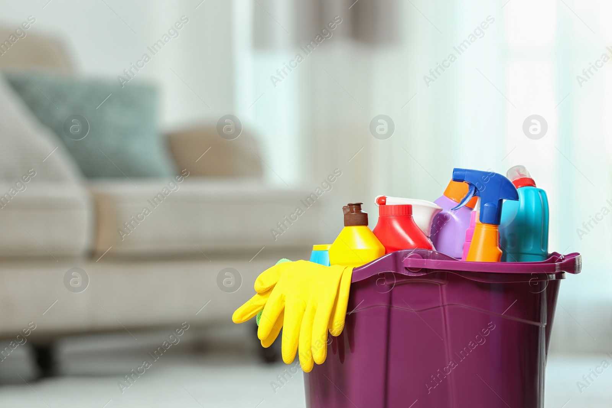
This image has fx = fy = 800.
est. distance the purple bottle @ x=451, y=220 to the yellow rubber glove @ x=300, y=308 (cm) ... 28.6
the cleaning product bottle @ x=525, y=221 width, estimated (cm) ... 6.6
